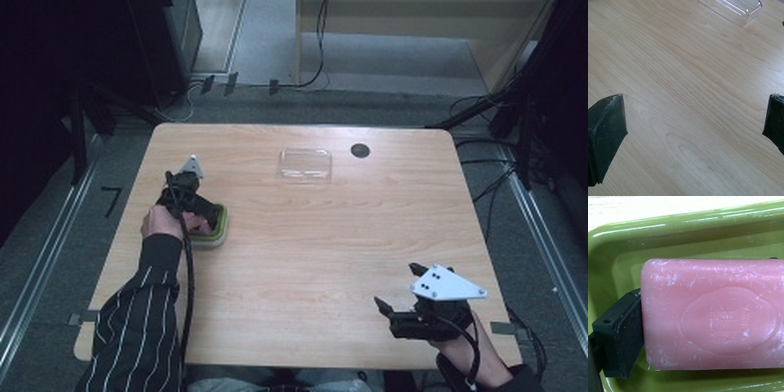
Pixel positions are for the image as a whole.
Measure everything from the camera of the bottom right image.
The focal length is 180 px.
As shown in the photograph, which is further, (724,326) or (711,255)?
(711,255)

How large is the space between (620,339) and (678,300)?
25 millimetres

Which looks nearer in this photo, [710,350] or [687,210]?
[710,350]

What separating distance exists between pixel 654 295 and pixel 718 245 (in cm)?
4.8

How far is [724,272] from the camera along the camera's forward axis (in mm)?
65

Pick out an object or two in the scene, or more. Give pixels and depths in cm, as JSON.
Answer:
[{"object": "green dish", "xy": [589, 265], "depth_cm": 8.3}, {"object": "pink soap", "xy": [727, 314], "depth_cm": 6.9}]

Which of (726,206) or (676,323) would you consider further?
(726,206)

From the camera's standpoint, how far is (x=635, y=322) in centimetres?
7.7

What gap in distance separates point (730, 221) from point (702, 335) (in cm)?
4.9

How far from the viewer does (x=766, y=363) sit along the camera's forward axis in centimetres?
7.3

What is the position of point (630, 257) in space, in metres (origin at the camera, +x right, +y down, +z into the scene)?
(-0.030, -0.020, 0.100)

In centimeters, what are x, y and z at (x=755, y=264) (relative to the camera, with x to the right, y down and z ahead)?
(2.7, -1.1, 6.5)

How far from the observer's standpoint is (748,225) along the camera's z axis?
7.7 centimetres

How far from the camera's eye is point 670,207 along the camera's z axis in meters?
0.10

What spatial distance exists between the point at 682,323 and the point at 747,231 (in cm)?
5.5

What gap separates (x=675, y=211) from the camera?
0.10 m

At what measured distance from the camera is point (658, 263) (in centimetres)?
7.0

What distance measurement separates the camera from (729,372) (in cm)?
9.9
